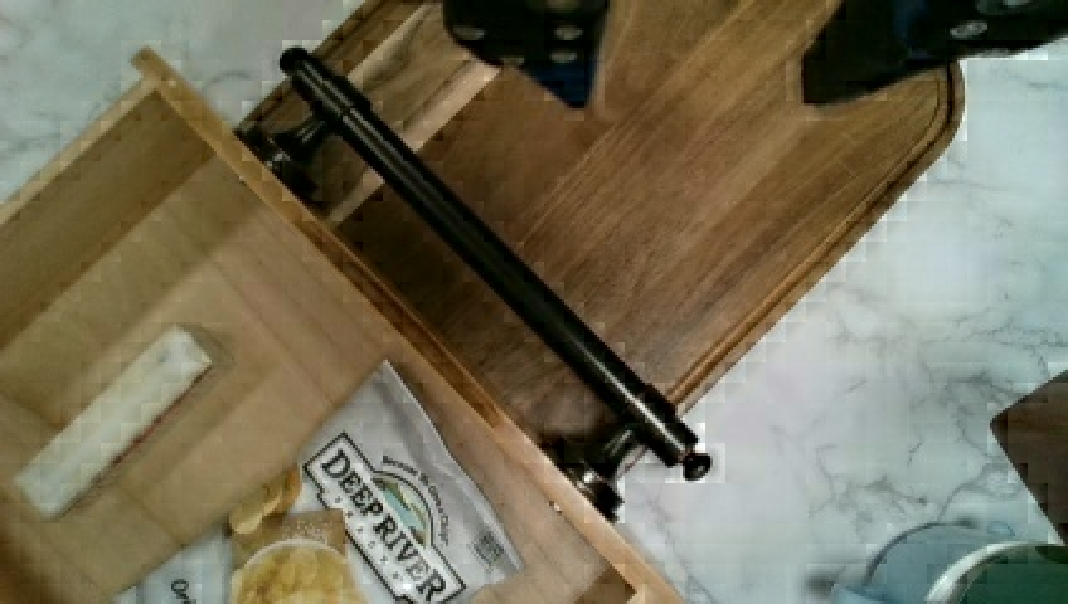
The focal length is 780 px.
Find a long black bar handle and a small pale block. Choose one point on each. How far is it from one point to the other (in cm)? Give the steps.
Long black bar handle: pixel (492, 257), depth: about 38.8 cm
Small pale block: pixel (107, 416), depth: about 40.3 cm
Offset in the image plane: about 21.6 cm
Depth offset = 40.3 - 38.8 = 1.5 cm
Straight-line distance = sqrt(offset in the image plane^2 + depth offset^2) = sqrt(21.6^2 + 1.5^2) = 21.7 cm
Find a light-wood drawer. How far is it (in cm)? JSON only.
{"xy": [190, 290], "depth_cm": 44.5}
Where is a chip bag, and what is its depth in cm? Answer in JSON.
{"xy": [379, 517], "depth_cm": 39.5}
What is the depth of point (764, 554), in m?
0.445
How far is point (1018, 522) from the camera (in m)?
0.441
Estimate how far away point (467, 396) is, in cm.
35.3
